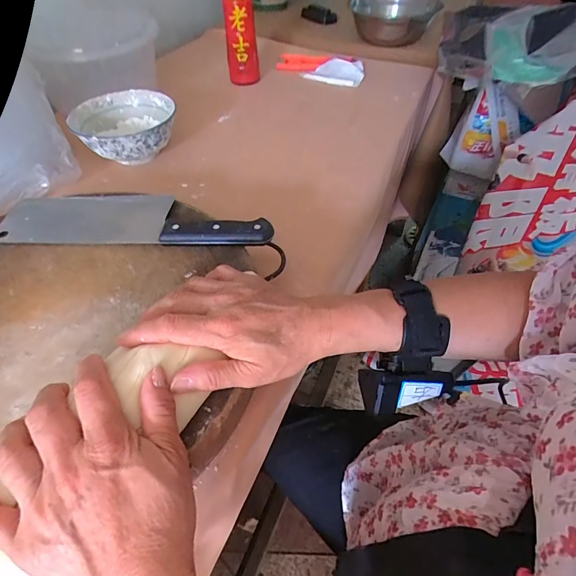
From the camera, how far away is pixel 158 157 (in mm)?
560

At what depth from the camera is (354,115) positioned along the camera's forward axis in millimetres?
835

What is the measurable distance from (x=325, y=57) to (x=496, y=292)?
0.746 meters

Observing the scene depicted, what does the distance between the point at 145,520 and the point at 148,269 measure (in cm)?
22.5

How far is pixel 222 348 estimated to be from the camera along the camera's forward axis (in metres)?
0.252

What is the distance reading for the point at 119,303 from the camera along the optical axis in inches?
12.72

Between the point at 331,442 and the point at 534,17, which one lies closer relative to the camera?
the point at 331,442

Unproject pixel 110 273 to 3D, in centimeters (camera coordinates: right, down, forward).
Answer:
(-17.1, -1.4, 34.7)

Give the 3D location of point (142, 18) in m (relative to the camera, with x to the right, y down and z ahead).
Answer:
(-0.247, -0.457, 0.612)

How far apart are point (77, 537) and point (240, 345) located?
0.131 metres

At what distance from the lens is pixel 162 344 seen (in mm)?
248

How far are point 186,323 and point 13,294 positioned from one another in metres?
0.200

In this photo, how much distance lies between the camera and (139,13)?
0.606 meters

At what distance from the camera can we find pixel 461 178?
2.688 feet

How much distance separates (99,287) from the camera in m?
0.334

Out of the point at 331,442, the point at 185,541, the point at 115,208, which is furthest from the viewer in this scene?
the point at 331,442

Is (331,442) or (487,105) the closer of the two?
(331,442)

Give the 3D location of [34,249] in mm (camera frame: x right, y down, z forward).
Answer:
(-258, -40, 367)

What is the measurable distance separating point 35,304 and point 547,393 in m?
0.409

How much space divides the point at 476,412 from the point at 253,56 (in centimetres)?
72.6

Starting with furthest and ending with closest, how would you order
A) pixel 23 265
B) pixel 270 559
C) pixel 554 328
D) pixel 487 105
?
pixel 270 559, pixel 487 105, pixel 23 265, pixel 554 328

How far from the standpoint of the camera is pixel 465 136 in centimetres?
75.5
